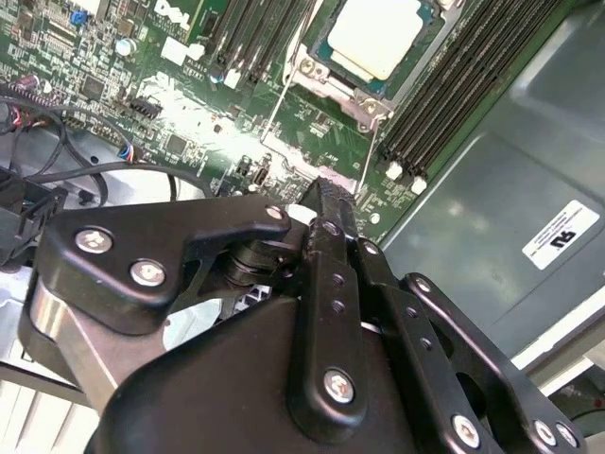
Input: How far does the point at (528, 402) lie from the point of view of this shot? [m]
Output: approx. 0.087 metres
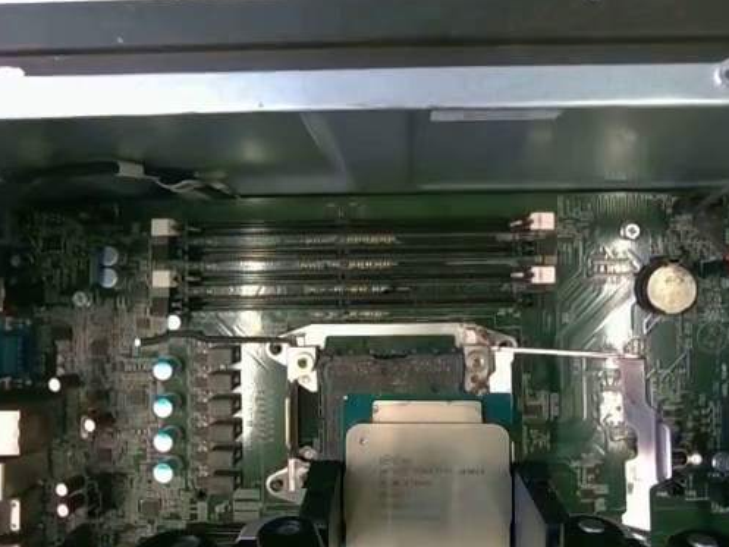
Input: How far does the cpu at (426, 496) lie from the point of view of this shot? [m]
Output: approx. 0.151 metres
